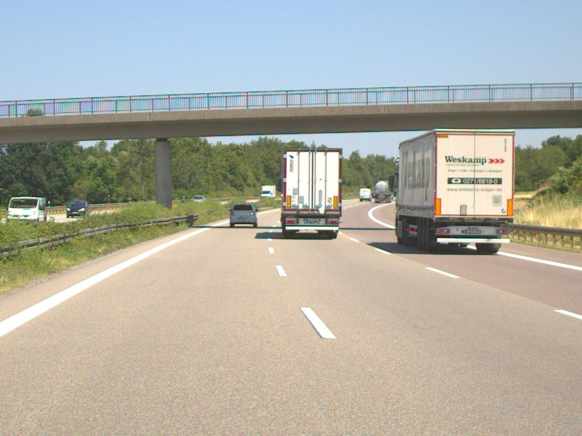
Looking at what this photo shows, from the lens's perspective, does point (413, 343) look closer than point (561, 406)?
No

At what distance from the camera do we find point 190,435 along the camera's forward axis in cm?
1129

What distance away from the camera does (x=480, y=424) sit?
39.4 ft

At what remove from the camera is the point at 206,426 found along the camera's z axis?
11744 millimetres

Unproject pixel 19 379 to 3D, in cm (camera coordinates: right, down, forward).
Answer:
(-233, 138, 1468)

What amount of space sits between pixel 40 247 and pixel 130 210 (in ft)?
95.0

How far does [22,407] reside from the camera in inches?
500

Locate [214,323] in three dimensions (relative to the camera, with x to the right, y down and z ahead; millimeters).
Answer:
(-965, 1323, 21693)

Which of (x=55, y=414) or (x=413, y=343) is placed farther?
(x=413, y=343)

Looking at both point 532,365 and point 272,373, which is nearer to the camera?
point 272,373

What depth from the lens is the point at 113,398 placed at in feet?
43.7

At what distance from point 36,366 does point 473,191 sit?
39358 millimetres

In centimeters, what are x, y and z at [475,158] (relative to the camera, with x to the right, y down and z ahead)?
(579, -187, 5424)

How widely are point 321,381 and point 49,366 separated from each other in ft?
8.93

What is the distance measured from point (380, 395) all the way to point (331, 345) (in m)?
4.72

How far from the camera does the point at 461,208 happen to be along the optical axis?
54.1 m

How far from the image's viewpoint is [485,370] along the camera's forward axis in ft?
52.5

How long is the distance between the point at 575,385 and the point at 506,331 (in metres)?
5.97

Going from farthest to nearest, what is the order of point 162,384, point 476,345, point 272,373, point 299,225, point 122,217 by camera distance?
point 299,225, point 122,217, point 476,345, point 272,373, point 162,384

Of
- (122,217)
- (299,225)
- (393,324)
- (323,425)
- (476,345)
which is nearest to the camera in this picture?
(323,425)

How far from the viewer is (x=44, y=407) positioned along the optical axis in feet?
41.8

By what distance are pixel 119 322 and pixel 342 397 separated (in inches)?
335

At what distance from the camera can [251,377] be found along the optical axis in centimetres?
1502
